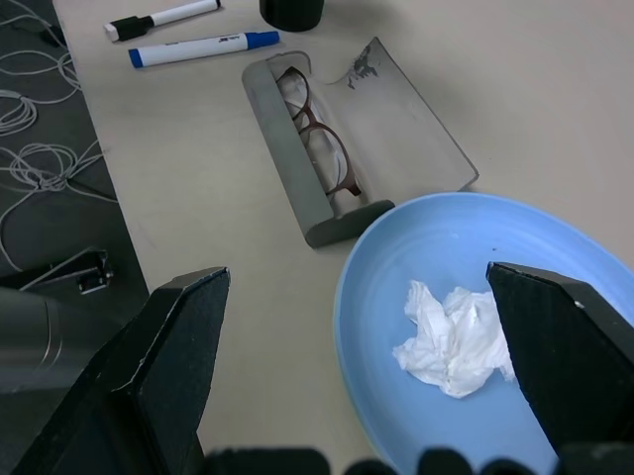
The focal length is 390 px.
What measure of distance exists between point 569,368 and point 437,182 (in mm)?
216

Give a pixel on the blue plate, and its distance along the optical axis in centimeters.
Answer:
(555, 257), 23.3 centimeters

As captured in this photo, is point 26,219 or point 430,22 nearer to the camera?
point 430,22

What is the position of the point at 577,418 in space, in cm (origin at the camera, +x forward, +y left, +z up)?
(6.8, -4.6, -3.2)

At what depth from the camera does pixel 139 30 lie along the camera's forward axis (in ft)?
1.058

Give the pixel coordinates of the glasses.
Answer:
(318,138)

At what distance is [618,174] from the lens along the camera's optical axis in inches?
11.92

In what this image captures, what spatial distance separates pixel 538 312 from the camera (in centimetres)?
7.9

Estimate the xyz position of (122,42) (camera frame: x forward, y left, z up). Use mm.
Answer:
(319, 161, 162)

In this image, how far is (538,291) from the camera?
8.0cm

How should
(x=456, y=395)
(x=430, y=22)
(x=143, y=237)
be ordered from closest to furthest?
1. (x=456, y=395)
2. (x=143, y=237)
3. (x=430, y=22)

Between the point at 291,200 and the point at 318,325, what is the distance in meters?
0.076

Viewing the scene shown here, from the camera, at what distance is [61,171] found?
3.359 feet

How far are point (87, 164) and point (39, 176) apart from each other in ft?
0.396

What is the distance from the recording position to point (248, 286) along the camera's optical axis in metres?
0.220

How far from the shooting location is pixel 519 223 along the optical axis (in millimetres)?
238

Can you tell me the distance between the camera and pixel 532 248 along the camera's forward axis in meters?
0.237

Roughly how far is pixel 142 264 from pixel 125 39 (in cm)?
21.4

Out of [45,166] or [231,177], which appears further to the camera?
[45,166]
